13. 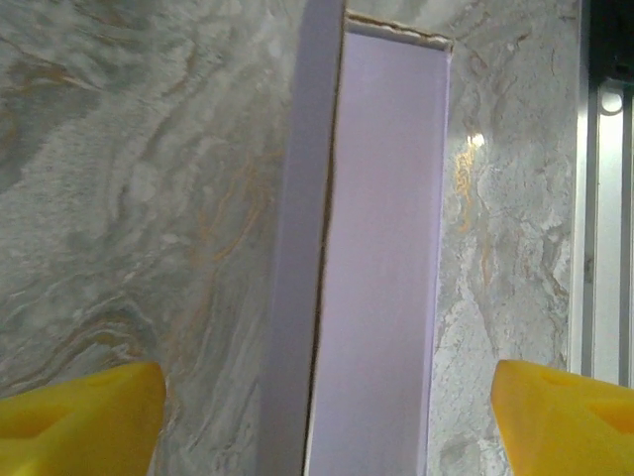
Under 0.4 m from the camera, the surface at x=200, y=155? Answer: yes
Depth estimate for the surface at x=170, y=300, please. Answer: 0.227 m
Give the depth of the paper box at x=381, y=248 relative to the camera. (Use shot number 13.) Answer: 0.104 m
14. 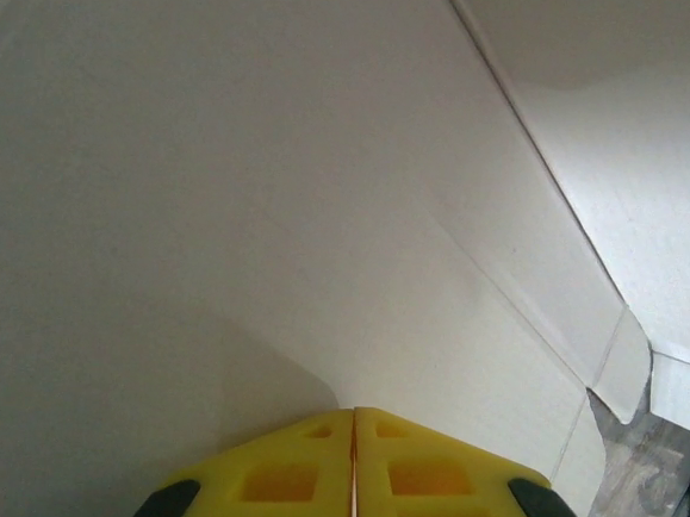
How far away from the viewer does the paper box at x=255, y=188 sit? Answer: 0.077 m
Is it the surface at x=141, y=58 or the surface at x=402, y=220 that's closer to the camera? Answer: the surface at x=141, y=58
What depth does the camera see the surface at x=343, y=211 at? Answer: 0.089 m
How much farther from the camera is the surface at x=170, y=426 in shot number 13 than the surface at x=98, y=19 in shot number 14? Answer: 0.160 m
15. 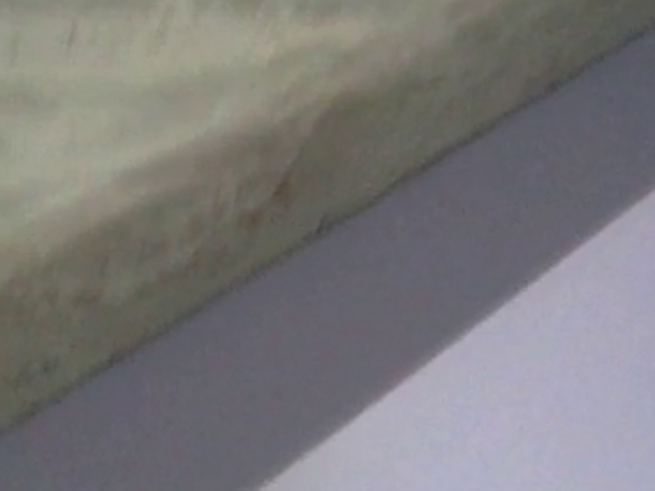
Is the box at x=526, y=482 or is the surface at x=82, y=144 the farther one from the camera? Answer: the box at x=526, y=482
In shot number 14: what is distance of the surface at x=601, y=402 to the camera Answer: 0.182 m
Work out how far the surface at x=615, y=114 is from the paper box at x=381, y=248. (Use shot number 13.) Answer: 0.291 m
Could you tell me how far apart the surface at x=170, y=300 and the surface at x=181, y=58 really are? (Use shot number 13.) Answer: 0.149 m
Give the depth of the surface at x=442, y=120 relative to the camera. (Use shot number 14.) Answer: 0.102 m
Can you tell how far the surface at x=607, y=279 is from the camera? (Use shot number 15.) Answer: 0.150 m
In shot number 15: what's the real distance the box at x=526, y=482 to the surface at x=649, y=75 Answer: 0.088 m
